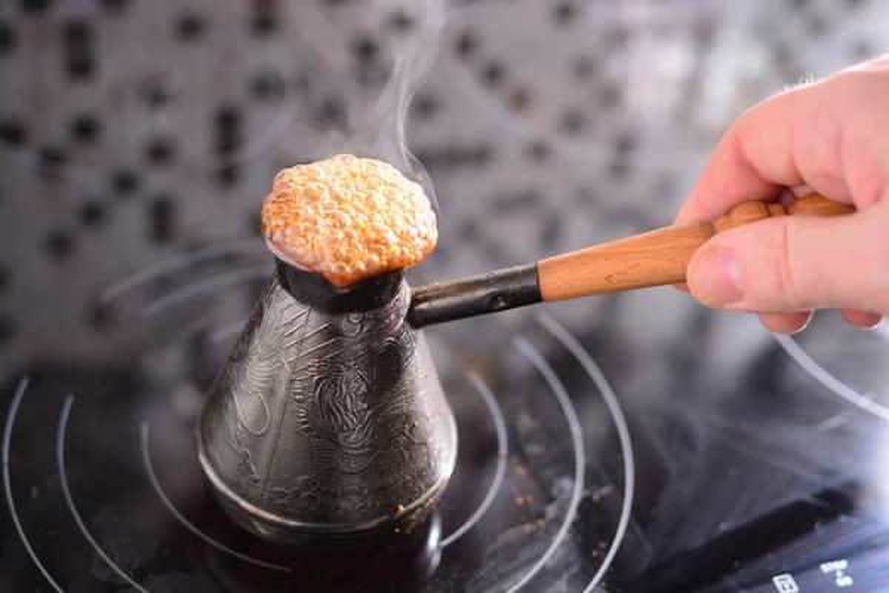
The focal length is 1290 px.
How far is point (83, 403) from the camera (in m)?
0.534
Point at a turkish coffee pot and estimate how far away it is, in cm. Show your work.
Position in the image: (368, 352)
Edges: (203, 467), (817, 196)
Apparent size = √((817 − 203)² + (467 − 196)²) = 671 px
Physical size ≈ 23.5 cm
Depth = focal length × physical size ÷ apparent size = 1290 × 23.5 ÷ 671 = 45.2 cm
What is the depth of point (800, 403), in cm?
56.5
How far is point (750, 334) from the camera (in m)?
0.606
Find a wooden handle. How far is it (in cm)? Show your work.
Position in the image: (657, 251)
Edges: (541, 286), (849, 206)
Apparent size = √((849 − 541)² + (286 − 206)²) = 318 px
Physical size ≈ 10.8 cm
Depth = focal length × physical size ÷ apparent size = 1290 × 10.8 ÷ 318 = 43.8 cm
